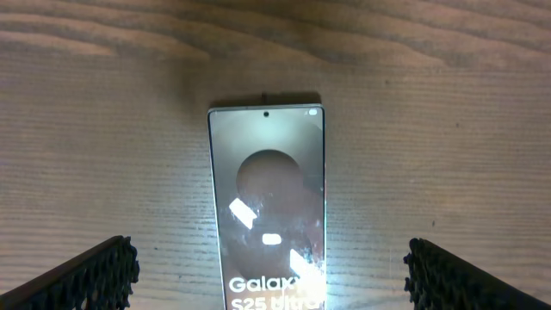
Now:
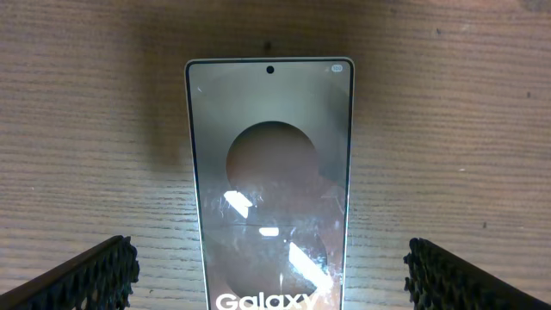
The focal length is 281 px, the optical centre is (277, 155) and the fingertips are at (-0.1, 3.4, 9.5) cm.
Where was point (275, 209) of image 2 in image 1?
[272, 213]
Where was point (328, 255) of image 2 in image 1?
[312, 246]
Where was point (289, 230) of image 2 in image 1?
[282, 228]
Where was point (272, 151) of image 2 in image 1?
[269, 171]
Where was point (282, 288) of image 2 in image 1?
[279, 272]
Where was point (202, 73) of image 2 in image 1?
[219, 117]
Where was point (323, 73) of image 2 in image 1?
[303, 116]
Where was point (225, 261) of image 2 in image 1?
[236, 252]
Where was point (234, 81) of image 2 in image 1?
[241, 122]
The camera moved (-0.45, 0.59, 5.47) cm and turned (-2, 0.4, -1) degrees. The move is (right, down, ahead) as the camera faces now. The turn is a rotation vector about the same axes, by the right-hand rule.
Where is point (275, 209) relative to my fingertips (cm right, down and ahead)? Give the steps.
In image 1: (272, 213)
Lens distortion: small
Without the rotation = (272, 213) rotated by (2, -0.4, 1) degrees = (269, 203)
Shift in x = 269 - 275 = -6 px, too small to triangulate
Depth ≈ 14.4 cm
Right of the camera = (x - centre x) * depth / focal length = (275 - 277) * 14.4 / 281 = -0.1 cm
Down from the camera = (y - centre y) * depth / focal length = (209 - 155) * 14.4 / 281 = 2.8 cm
Offset = (right, down, depth) - fingertips = (-0.1, 2.8, 14.4) - (-0.1, 3.4, 9.5) = (0.0, -0.6, 4.9) cm
Between the fingers? no
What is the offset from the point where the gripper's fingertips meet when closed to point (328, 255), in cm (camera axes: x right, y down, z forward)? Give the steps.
In image 1: (312, 246)
Lens distortion: small
Without the rotation = (312, 246) rotated by (2, -0.4, 1) degrees = (308, 236)
Shift in x = 308 - 328 = -20 px
Pixels from centre = 308 - 277 = 31 px
Depth = (focal length * move right - pixels from centre * move ahead) / shift = (281 * (-0.45) - 31 * 5.47) / (-20) = (-126.45 - 169.57) / (-20) = -296.02 / (-20) = 14.8 cm
Right of the camera = (x - centre x) * depth / focal length = (328 - 277) * 14.8 / 281 = 2.7 cm
Down from the camera = (y - centre y) * depth / focal length = (255 - 155) * 14.8 / 281 = 5.3 cm
Offset = (right, down, depth) - fingertips = (2.7, 5.3, 14.8) - (-0.1, 3.4, 9.5) = (2.8, 1.9, 5.3) cm
Between the fingers? no
